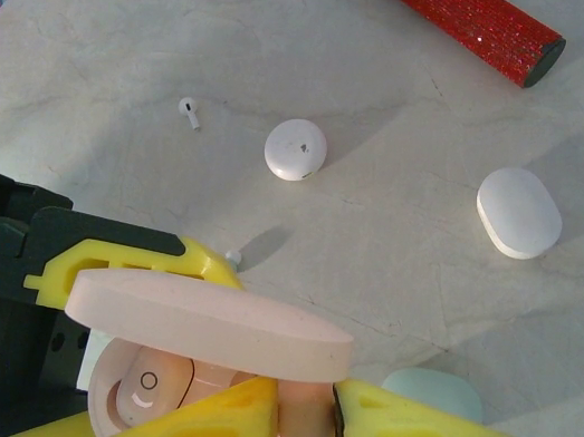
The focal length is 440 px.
**What's the range from the camera to the point at (446, 1)?**
324 millimeters

**please estimate depth for the point at (29, 396)**
131 millimeters

**Distance from camera: which is greater, the point at (213, 191) or the point at (411, 231)?**
the point at (213, 191)

**How far into the scene is the point at (147, 245), counting from the camera?**
115 millimeters

**Please tell me the depth of the point at (11, 329) as seen from the camera.**
124 millimeters

